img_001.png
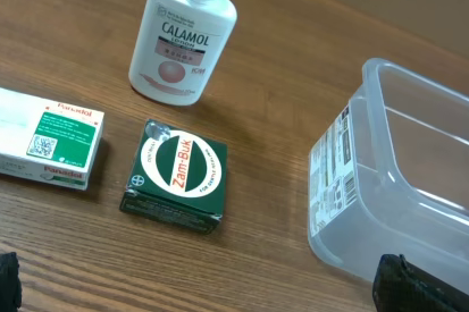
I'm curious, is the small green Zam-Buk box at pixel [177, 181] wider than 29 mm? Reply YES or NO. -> YES
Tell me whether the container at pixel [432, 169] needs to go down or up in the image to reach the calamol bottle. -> up
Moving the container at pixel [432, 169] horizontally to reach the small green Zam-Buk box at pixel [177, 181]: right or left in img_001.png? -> left
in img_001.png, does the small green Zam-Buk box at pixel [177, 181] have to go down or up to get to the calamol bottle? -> up
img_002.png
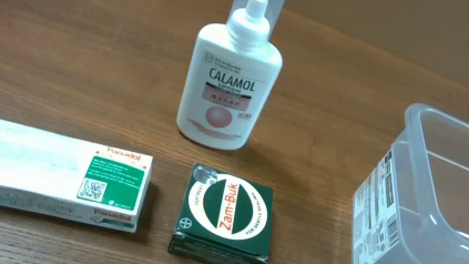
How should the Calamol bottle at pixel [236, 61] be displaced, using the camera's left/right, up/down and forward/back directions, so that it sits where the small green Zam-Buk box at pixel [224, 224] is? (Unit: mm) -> left by 8, down by 109, back by 11
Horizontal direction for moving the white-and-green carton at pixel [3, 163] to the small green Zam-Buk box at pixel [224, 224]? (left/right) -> right
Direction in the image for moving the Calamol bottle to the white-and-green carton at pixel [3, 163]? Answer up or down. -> down
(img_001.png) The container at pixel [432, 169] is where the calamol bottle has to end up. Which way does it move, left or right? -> right
